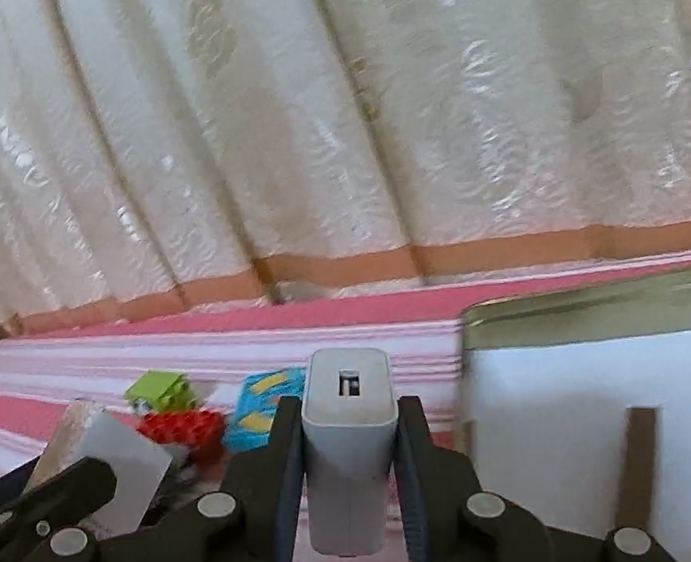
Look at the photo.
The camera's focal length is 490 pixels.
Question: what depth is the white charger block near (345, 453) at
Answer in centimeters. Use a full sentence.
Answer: The camera sees the white charger block near (345, 453) at a depth of 10.9 cm.

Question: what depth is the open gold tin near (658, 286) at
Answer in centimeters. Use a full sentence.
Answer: The camera sees the open gold tin near (658, 286) at a depth of 25.1 cm.

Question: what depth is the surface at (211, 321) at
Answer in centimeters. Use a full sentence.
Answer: The camera sees the surface at (211, 321) at a depth of 47.6 cm.

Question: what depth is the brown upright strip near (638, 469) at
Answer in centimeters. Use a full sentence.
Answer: The camera sees the brown upright strip near (638, 469) at a depth of 16.3 cm.

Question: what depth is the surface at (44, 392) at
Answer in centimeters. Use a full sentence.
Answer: The camera sees the surface at (44, 392) at a depth of 42.8 cm.

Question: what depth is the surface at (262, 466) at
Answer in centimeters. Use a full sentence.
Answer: The camera sees the surface at (262, 466) at a depth of 9.1 cm.

